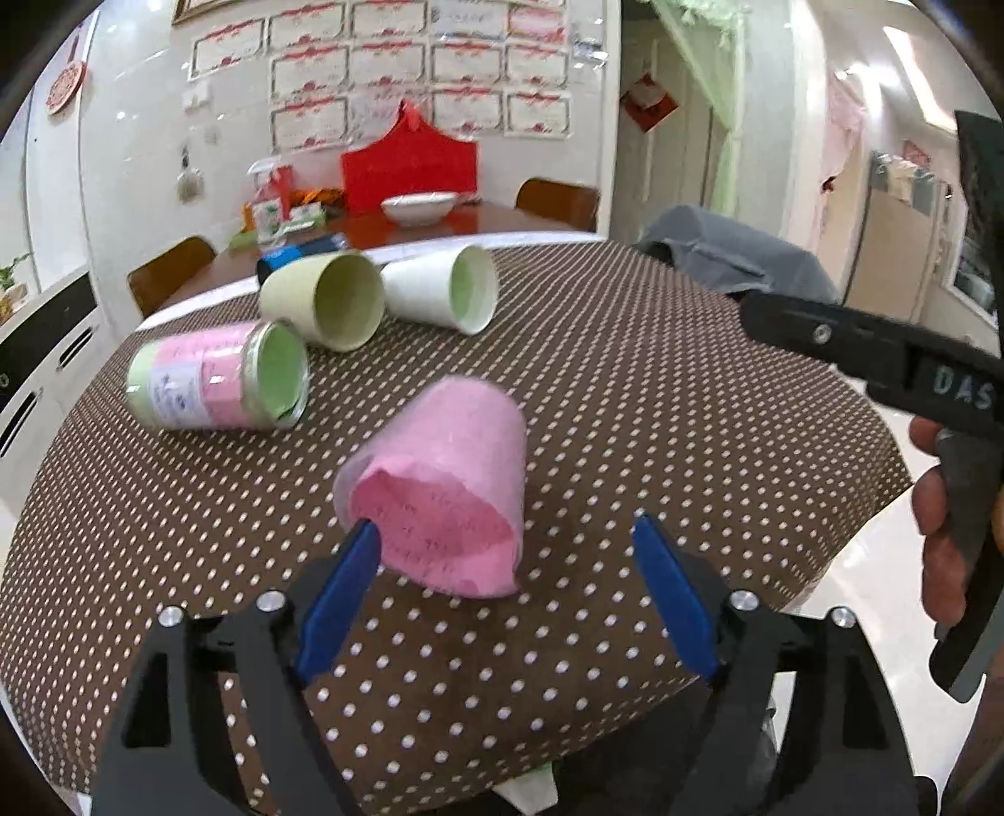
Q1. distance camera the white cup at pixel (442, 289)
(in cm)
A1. about 27.7 centimetres

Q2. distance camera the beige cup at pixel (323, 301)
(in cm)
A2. about 29.5 centimetres

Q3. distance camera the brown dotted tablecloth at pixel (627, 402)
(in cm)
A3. about 25.4 centimetres

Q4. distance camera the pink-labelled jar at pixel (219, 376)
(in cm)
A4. about 17.6 centimetres

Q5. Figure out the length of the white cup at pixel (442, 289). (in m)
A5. about 0.101 metres

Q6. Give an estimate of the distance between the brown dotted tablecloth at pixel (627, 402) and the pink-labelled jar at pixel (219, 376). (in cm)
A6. about 25.8 centimetres

